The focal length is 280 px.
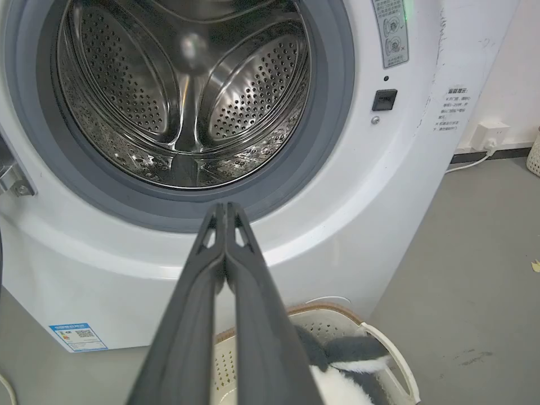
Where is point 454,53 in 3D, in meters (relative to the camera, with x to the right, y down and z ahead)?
(0.172, -0.140, 0.269)

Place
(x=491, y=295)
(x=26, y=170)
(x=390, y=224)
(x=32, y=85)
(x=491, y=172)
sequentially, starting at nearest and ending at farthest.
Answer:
(x=32, y=85), (x=26, y=170), (x=390, y=224), (x=491, y=295), (x=491, y=172)

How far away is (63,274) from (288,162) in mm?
350

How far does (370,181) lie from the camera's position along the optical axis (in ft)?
1.207

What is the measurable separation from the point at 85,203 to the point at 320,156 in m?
0.294

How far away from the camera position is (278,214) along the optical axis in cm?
38.4

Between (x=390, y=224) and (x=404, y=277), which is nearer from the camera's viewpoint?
(x=390, y=224)

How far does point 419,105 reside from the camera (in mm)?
306

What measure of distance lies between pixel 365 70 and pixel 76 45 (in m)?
0.309

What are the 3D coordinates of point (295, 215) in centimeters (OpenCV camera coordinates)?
(3.3, 1.8, 39.1)

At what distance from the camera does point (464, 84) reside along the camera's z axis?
0.293 meters

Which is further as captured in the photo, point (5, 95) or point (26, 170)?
point (26, 170)

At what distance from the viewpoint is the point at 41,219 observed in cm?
31.0

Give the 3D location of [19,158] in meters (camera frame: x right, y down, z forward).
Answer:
(-0.271, -0.047, 0.259)

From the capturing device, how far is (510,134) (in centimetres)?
110.8

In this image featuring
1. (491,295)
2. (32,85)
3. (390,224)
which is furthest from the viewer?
(491,295)

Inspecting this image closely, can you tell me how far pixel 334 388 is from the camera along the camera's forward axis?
40.0 cm

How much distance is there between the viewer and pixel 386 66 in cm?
28.4

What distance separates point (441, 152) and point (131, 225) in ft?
1.293

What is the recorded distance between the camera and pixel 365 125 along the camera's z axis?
323 mm

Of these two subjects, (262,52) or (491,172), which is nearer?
(262,52)

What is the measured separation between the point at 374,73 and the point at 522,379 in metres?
0.643

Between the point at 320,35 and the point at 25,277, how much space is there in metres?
0.478
